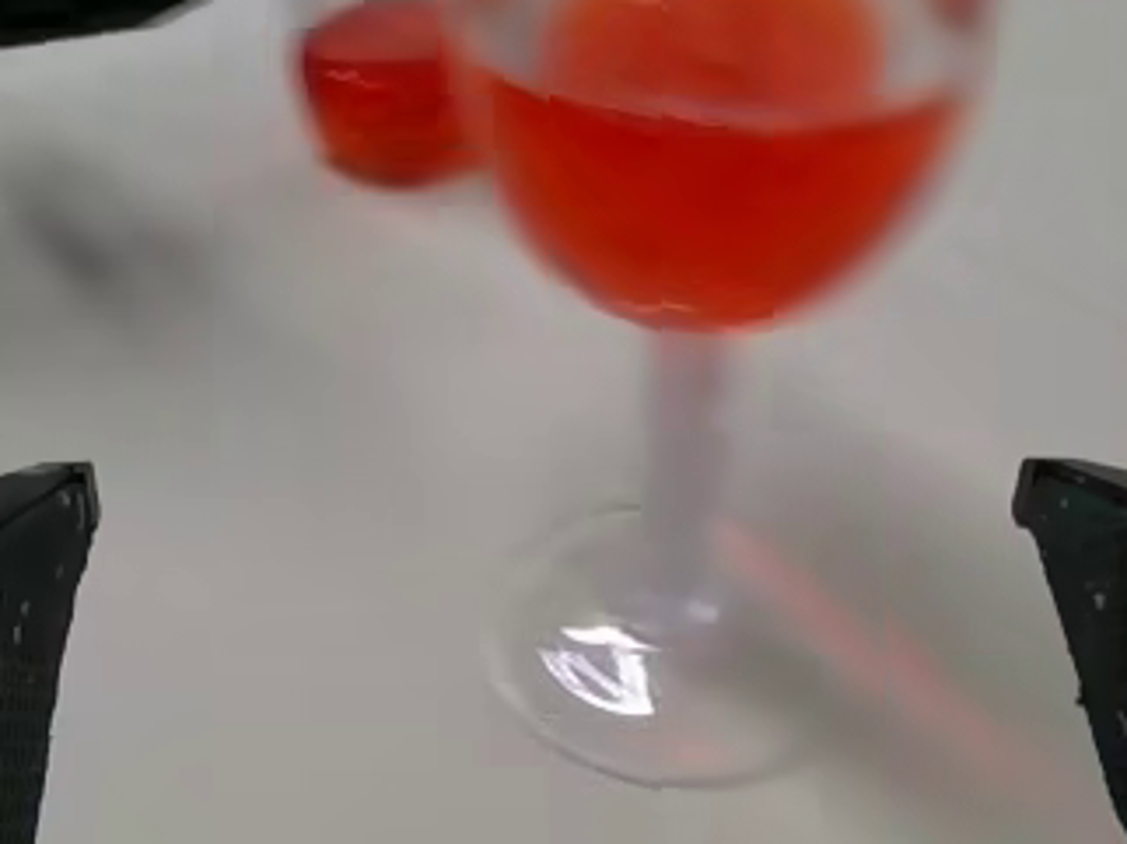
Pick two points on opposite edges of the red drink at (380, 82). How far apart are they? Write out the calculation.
Real size ≈ 5.2 cm
Edge pixels: (363, 3), (402, 184)
Size in the image = √((402 - 363)² + (184 - 3)²) = 185 px
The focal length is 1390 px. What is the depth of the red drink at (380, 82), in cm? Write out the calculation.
Distance = focal length · real size / size in the image = 1390 · 5.2 / 185 = 39.1 cm
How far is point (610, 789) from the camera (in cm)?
24.2
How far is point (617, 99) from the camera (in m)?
0.172
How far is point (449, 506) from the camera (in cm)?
29.5
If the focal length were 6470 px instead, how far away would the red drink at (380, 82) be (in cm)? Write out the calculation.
Distance = focal length · real size / size in the image = 6470 · 5.2 / 185 = 181.9 cm
